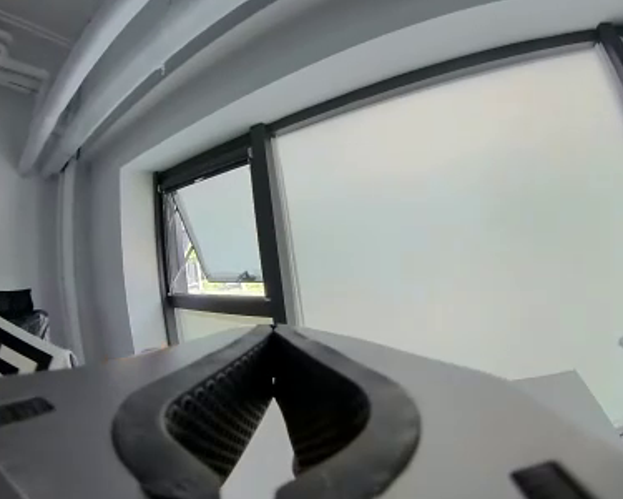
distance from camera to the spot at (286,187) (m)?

1.165 meters.

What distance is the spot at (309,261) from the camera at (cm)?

About 116.2 centimeters.

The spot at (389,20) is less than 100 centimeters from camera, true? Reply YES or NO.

YES

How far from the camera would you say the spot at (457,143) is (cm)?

The depth is 85.4 centimeters.

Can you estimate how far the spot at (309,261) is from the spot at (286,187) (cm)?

It comes to 36.9 centimeters.

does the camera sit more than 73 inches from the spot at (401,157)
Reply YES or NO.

NO

